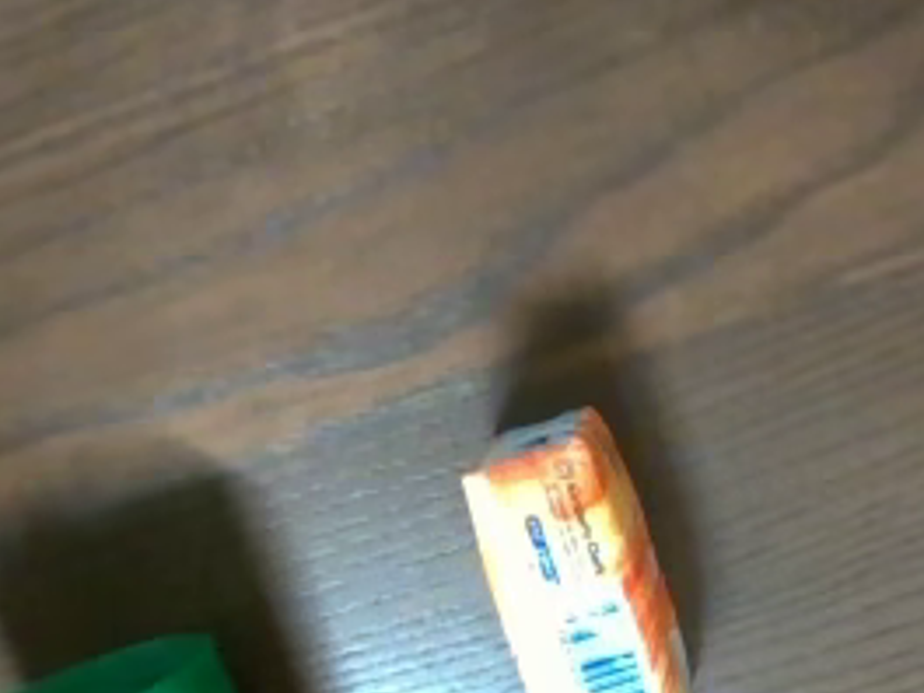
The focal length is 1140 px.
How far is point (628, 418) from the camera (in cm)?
25.6
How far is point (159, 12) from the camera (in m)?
0.25
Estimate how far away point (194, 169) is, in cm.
25.6
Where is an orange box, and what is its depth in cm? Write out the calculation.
Position in the image: (579, 589)
Endpoints: (512, 651), (668, 599)
Apparent size = sqrt((668 - 512)**2 + (651 - 599)**2) = 164 px
True size ~ 3.2 cm
Depth = focal length * true size / apparent size = 1140 * 3.2 / 164 = 22.2 cm
